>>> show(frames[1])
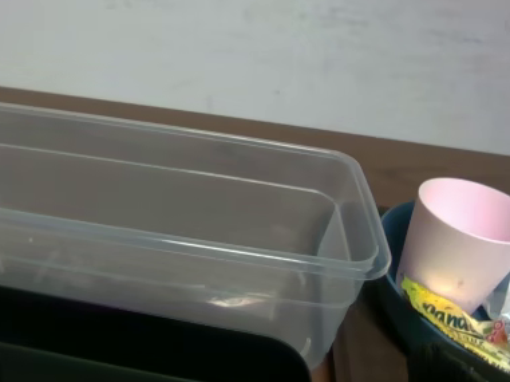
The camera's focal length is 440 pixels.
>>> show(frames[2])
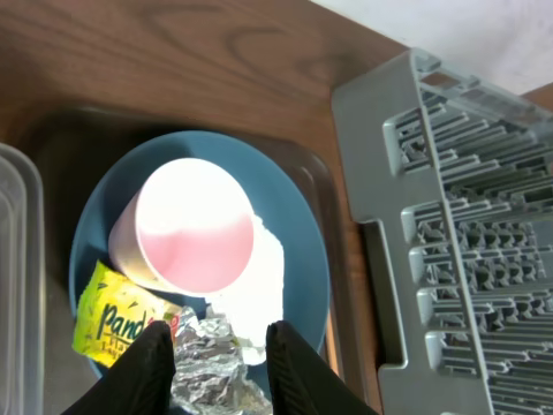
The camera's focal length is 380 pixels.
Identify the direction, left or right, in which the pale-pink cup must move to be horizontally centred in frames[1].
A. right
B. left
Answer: B
